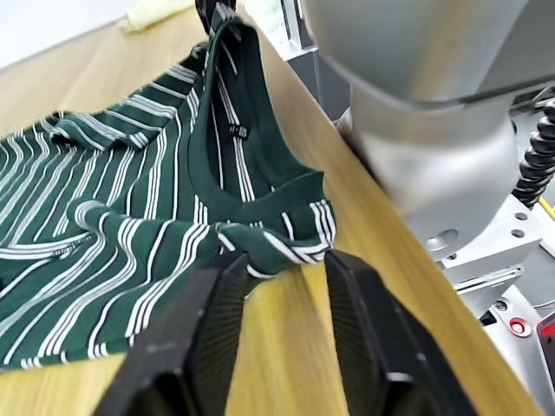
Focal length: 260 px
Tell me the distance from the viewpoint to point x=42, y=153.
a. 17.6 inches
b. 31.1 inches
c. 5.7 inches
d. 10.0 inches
d
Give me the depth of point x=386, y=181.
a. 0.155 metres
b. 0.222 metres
a
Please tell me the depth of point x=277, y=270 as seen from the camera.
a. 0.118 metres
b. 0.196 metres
a
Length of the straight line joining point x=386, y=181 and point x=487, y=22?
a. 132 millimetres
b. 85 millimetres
b
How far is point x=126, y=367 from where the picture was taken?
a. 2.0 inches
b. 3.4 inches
a
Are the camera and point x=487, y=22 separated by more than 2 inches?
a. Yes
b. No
a
